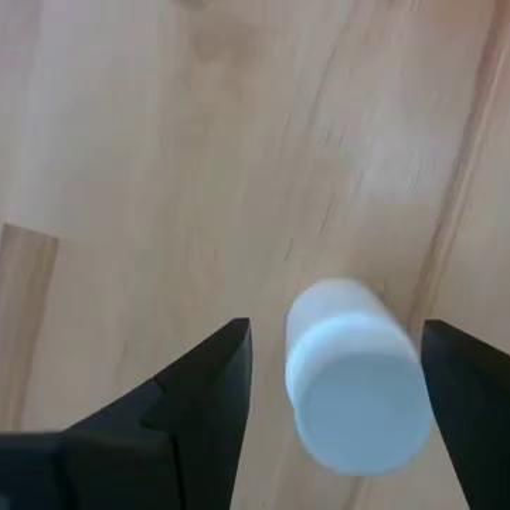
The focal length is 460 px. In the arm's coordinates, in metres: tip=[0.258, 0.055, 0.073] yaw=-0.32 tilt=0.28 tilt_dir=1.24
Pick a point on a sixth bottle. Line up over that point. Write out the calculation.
Sixth bottle: pixel (357, 376)
Where the gripper would land: (336, 331)
Gap right in the picture ≈ 0.005 m
Gap up in the picture ≈ -0.009 m
Picture right, in the arm's axes = (cos(yaw), sin(yaw)) = (cos(-0.32), sin(-0.32)) = (0.949, -0.315)
Picture up, in the arm's axes = (-sin(yaw), cos(yaw)) = (0.315, 0.949)
Move = gap right · picture right + gap up · picture up = 0.005 · (0.949, -0.315) + (-0.009) · (0.315, 0.949) = (0.002, -0.010) m
New position = tip + move = (0.258, 0.055) + (0.002, -0.010) = (0.260, 0.045) m
Length of the move = √(0.002² + (-0.010)²) = 0.010 m
Lined up already (within 0.02 m)? 0.010 < 0.02, so yes
